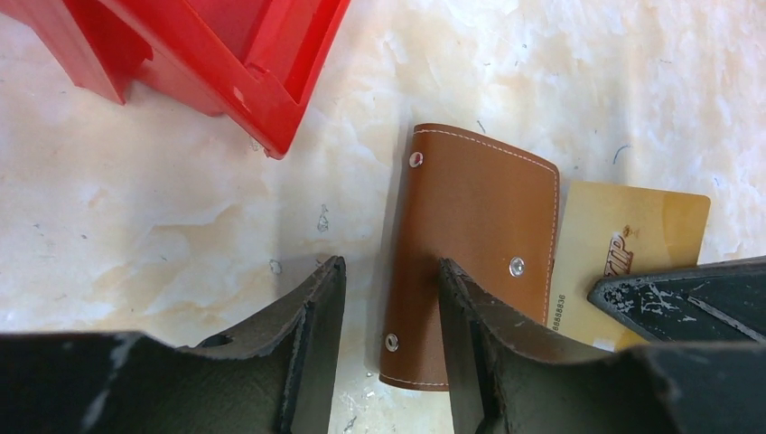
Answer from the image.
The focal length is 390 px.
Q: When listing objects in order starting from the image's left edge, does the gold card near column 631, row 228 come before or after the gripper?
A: after
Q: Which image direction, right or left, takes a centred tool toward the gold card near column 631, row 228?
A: right
